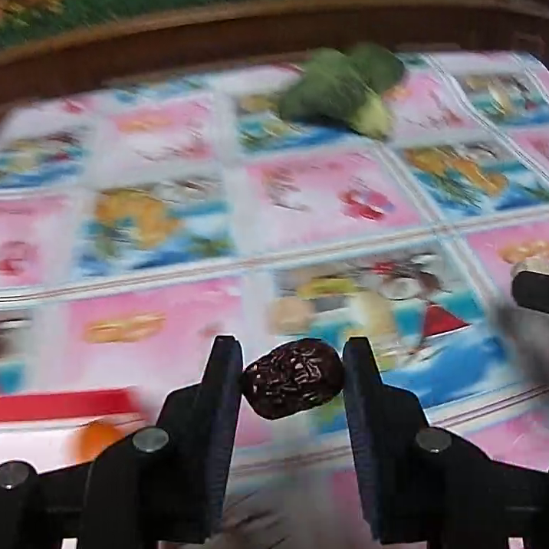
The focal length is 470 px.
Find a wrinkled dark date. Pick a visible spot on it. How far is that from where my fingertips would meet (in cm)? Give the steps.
Where the fingertips would meet: at (291, 351), depth ≈ 13.1 cm
Wrinkled dark date: at (298, 375), depth ≈ 11.3 cm
Forward = object depth - fingertip depth = 11.3 - 13.1 = -1.8 cm
Right of the fingertips ≈ 0.2 cm
Down from the fingertips ≈ 0.2 cm
Straight-line distance = √(forward² + right² + down²) = √((-1.8)² + 0.2² + 0.2²) = 1.8 cm
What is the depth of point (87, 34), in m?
1.09
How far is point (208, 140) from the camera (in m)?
0.48
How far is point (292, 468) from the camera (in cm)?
20.5
